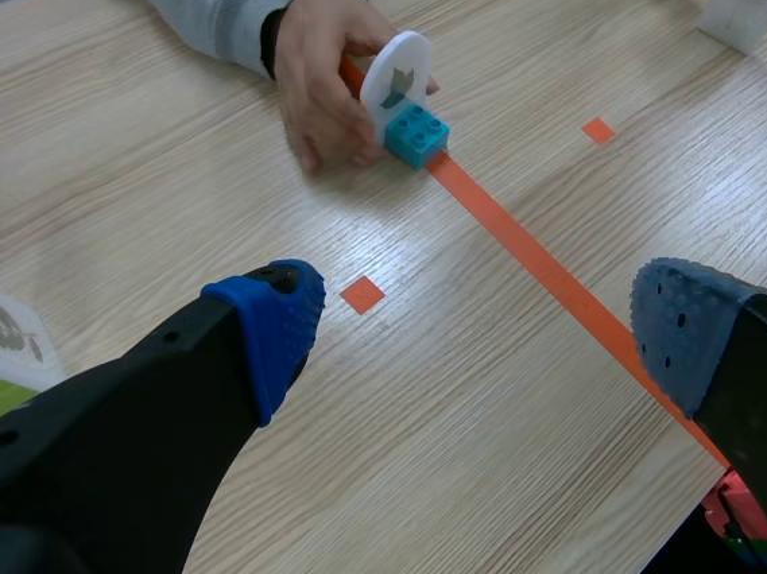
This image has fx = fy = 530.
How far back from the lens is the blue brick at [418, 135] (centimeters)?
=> 35.3
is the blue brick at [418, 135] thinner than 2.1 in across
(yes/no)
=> yes
